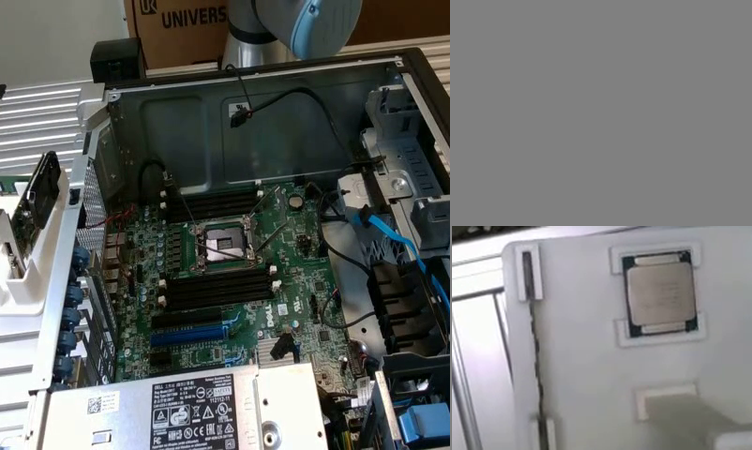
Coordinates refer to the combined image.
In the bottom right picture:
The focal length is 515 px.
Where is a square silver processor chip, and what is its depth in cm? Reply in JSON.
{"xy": [661, 290], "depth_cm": 32.7}
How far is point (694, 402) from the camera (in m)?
0.311
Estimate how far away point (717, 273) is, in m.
0.341
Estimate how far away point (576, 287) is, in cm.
33.6
